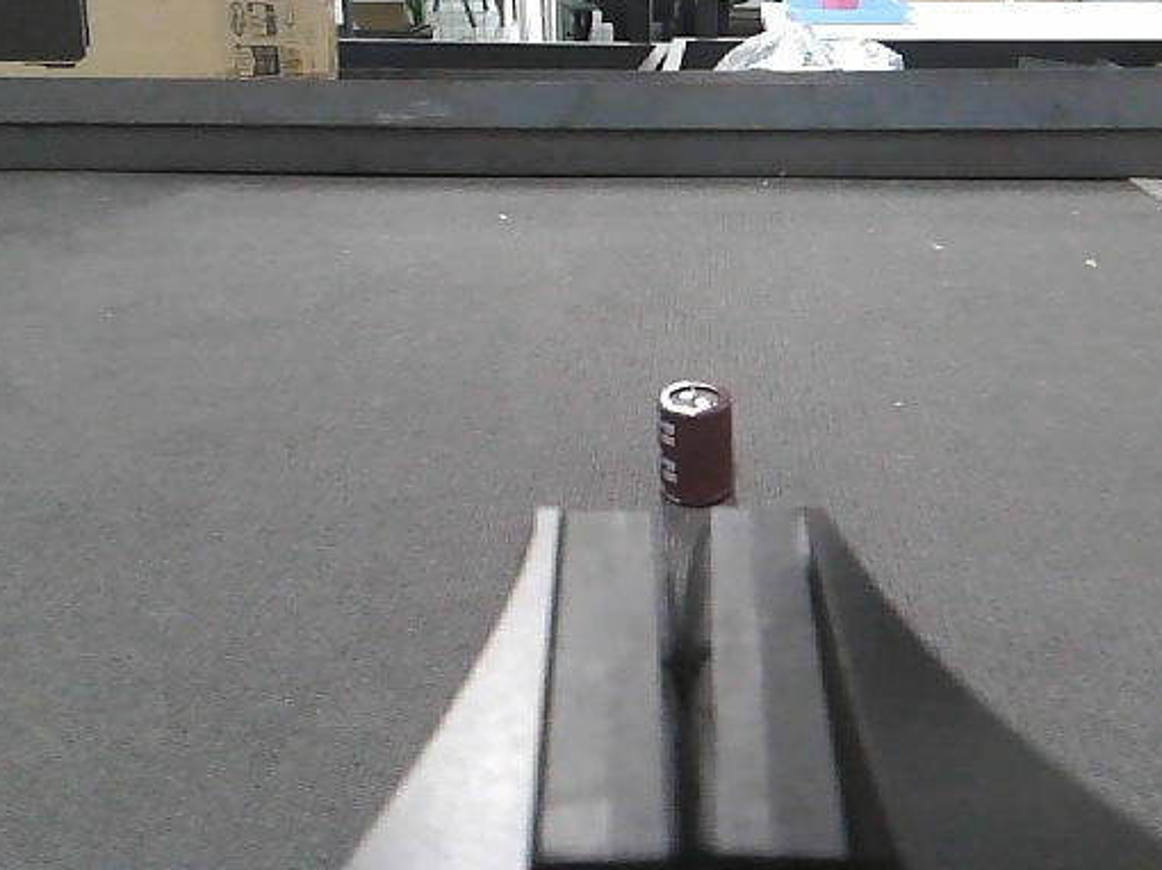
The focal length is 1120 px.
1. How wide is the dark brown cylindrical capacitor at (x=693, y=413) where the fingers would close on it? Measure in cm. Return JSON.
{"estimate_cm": 2.8}
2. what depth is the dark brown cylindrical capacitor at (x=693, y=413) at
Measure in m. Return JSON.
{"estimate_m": 0.436}
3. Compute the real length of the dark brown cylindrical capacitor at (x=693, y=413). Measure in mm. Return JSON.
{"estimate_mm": 49}
